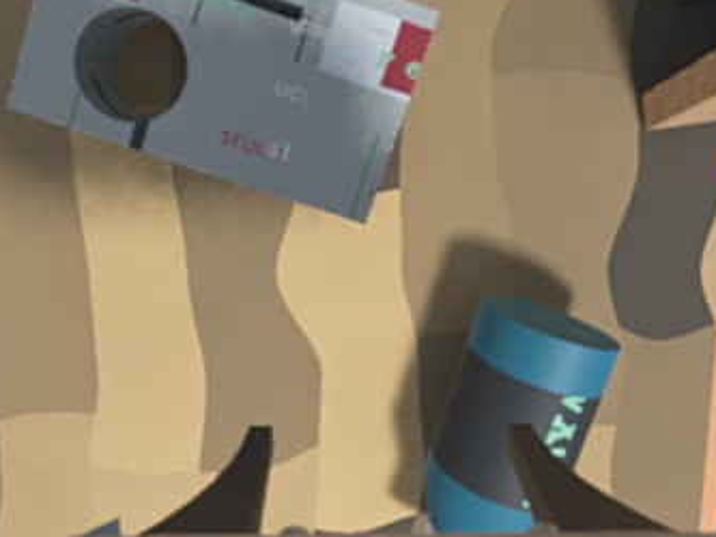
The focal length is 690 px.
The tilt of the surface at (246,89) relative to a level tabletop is 0 degrees.
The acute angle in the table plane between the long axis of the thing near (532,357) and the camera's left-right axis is 73 degrees.
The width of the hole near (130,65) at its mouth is 3.1 centimetres.
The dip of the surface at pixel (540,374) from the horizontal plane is 15 degrees.
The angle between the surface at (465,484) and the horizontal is 41 degrees.
